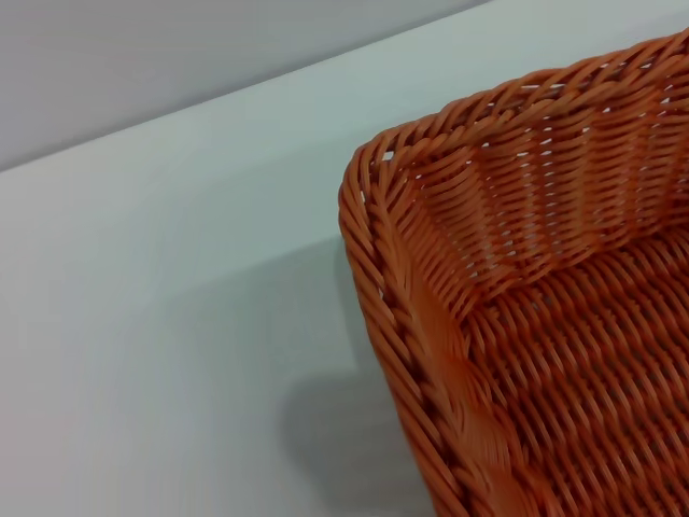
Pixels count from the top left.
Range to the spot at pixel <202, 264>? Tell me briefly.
The spot at pixel <202, 264> is at a depth of 38.5 cm.

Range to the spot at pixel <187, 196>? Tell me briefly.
The spot at pixel <187, 196> is at a depth of 40.7 cm.

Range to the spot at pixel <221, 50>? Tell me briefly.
The spot at pixel <221, 50> is at a depth of 40.5 cm.

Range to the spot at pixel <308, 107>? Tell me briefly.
The spot at pixel <308, 107> is at a depth of 42.0 cm.

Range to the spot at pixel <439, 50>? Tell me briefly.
The spot at pixel <439, 50> is at a depth of 41.9 cm.

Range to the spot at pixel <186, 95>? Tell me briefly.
The spot at pixel <186, 95> is at a depth of 43.0 cm.

